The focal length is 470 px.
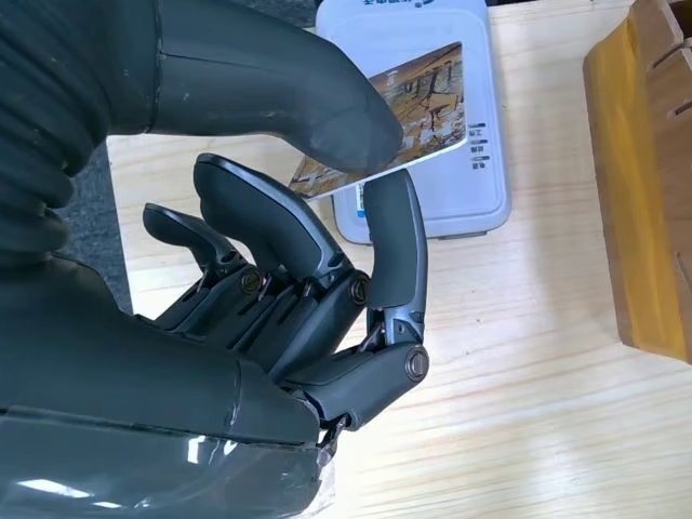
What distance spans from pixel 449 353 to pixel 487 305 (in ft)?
0.107

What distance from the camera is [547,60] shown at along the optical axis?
250mm

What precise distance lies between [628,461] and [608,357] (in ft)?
0.182

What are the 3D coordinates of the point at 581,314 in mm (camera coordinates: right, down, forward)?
(127, 29, 240)

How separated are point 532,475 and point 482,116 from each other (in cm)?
18.7

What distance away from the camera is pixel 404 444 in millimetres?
244

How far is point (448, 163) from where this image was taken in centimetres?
22.0

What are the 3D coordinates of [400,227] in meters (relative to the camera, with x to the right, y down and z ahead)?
(0.016, -0.009, 0.136)

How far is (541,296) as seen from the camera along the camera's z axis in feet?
0.796

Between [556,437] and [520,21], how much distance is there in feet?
0.751

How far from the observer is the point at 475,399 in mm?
242

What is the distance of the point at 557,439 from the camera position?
0.774ft

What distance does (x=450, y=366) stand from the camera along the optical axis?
9.62 inches

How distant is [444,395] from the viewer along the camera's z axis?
0.799 ft

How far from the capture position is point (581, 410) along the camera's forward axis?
0.236 m

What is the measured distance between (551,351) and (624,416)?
0.168ft

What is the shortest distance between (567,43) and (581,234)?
0.107m

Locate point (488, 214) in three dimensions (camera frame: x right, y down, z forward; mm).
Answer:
(68, -21, 218)
